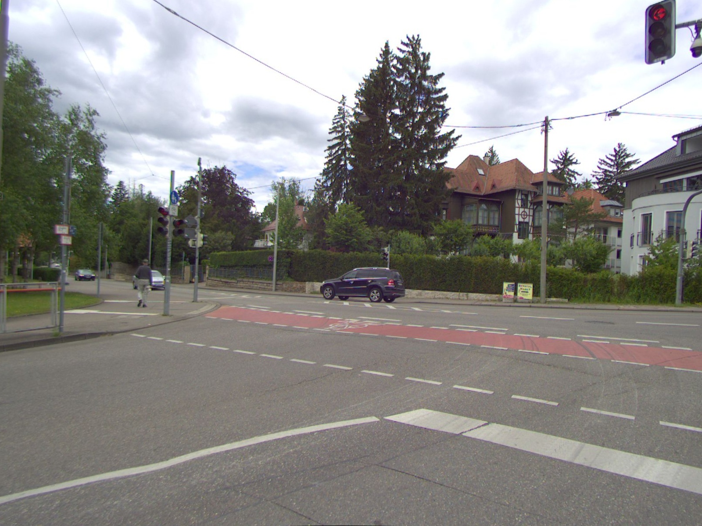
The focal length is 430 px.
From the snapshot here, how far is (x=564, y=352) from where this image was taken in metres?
7.60

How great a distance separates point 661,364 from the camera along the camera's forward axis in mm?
6772

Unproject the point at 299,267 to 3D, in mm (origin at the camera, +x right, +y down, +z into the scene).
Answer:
(-4138, 312, 34100)

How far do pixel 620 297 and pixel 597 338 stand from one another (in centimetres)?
1747

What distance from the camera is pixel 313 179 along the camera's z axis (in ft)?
203

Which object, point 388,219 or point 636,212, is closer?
point 636,212

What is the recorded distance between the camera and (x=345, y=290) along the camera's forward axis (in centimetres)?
2463

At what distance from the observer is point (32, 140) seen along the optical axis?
17525mm

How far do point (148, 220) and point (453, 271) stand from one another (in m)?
53.7

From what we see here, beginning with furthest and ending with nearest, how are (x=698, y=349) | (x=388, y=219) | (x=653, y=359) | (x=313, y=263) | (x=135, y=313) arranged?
(x=388, y=219), (x=313, y=263), (x=135, y=313), (x=698, y=349), (x=653, y=359)

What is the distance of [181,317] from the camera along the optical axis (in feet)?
39.6

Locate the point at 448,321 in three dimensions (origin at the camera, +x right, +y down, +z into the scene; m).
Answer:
(2.63, 1.53, 11.73)

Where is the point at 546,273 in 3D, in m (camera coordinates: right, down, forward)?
(11.40, 0.61, 25.42)

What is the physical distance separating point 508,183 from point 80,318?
160ft

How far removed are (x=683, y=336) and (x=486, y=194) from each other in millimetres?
47417

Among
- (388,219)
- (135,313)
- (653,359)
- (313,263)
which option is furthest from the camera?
(388,219)

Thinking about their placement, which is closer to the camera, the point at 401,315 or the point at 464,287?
the point at 401,315

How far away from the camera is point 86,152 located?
2046 cm

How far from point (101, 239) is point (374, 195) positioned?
3038 cm

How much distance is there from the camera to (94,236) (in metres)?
20.7

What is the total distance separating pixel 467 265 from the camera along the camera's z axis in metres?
27.4

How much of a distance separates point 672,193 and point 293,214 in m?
42.2

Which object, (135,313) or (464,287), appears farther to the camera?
(464,287)
